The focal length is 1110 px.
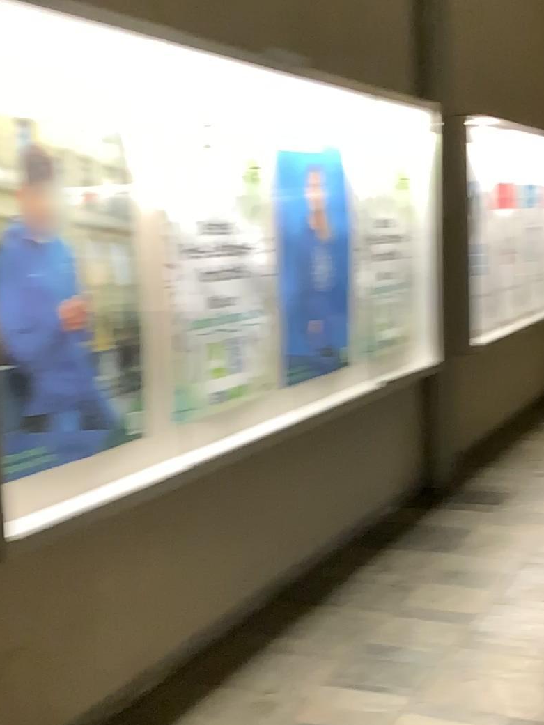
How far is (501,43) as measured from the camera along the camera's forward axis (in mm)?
2449

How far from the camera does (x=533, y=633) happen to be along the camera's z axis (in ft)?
13.6

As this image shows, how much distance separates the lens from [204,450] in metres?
3.99

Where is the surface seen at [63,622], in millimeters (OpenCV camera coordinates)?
(-625, 780, 3296)

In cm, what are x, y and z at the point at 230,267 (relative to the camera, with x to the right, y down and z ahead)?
(-15, -35, 417)

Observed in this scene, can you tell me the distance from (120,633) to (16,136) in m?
1.60

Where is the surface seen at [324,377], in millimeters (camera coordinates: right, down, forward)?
(238, 68, 4995)

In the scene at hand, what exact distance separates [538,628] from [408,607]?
0.57m

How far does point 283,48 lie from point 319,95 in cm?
29

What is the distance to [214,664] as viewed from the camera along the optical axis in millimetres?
4027

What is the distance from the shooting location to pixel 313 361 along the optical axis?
4.90 metres

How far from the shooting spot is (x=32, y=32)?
305 cm

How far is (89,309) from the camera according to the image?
3360 millimetres

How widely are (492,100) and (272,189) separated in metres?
2.11

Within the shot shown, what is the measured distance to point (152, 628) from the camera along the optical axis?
3.77 metres

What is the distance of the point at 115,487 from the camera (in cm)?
350
